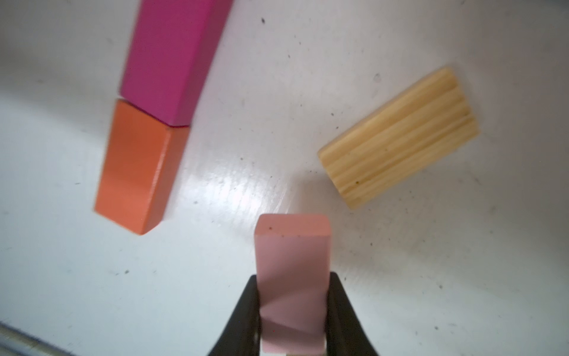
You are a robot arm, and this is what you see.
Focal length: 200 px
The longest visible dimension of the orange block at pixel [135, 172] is 2.3 inches.
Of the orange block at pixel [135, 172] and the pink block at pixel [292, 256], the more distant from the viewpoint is the orange block.
